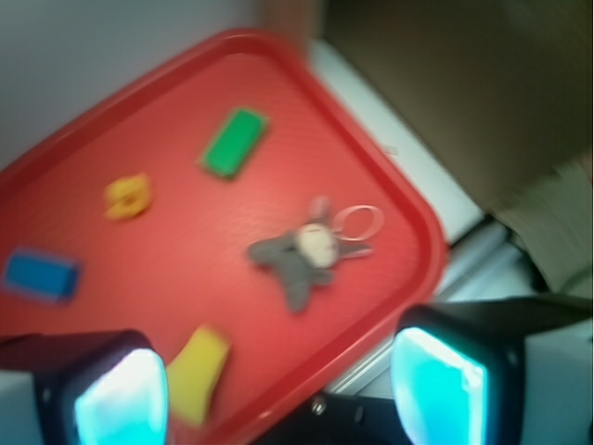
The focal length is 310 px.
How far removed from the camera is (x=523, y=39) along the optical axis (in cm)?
14.7

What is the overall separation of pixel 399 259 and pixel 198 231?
16.4 cm

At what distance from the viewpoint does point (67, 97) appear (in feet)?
0.802

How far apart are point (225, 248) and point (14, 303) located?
18.6 centimetres

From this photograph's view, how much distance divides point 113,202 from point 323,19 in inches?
9.59

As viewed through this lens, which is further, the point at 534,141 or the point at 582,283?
the point at 582,283

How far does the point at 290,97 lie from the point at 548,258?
0.846 feet

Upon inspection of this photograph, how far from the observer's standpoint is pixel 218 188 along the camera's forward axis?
25.6 centimetres

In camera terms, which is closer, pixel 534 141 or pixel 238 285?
pixel 534 141

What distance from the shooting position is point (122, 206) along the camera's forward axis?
24.8 cm

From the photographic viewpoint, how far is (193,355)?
215 millimetres

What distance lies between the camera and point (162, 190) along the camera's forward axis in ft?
0.842

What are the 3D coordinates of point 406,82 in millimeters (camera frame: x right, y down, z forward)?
(99, -115, 236)

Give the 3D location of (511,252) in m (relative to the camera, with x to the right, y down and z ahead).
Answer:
(0.188, 0.021, 0.240)

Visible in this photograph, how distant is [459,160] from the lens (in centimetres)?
24.2

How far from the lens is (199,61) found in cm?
27.4

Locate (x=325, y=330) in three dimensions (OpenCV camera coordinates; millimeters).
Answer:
(33, 79, 233)

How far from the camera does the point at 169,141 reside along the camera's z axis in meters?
0.266

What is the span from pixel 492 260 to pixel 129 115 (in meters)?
0.335

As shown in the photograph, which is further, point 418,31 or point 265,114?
point 265,114

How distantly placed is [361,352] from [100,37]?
31.0 centimetres
